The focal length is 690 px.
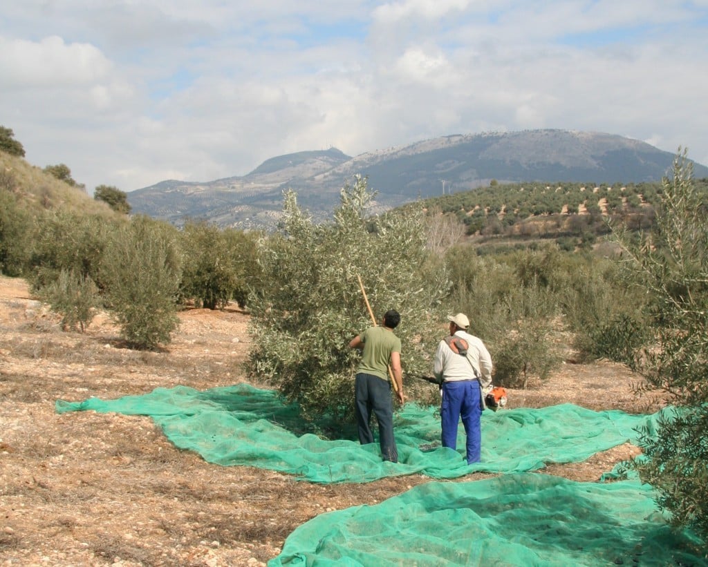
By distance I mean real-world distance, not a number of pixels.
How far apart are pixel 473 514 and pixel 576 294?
659 inches

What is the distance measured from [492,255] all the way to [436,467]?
30.1 meters

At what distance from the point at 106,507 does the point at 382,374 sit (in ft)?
10.9

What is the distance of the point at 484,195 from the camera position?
64250 millimetres

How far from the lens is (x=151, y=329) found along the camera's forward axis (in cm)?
1571

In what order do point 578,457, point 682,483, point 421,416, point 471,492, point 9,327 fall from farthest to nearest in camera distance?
point 9,327, point 421,416, point 578,457, point 471,492, point 682,483

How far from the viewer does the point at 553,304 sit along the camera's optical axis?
17125 millimetres

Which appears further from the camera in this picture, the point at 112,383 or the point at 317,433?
the point at 112,383

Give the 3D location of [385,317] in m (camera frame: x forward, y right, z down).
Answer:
(8.00, 0.36, 0.39)

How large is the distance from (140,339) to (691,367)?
13.2 meters

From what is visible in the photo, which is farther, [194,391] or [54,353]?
[54,353]

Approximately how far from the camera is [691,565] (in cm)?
469

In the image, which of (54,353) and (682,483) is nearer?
(682,483)

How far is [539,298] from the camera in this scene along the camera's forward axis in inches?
704

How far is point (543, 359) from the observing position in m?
15.9

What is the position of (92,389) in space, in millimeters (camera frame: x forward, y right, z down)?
(10688, -4033, 1630)

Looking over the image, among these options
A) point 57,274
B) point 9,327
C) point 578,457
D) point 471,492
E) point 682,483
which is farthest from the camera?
point 57,274

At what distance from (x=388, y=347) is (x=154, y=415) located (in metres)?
3.35

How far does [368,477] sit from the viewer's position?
23.7ft

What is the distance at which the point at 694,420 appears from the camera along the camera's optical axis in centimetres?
451

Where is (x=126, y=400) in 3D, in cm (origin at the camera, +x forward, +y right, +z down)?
(973, -320, 164)

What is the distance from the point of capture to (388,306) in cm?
888

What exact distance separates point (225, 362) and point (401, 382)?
309 inches
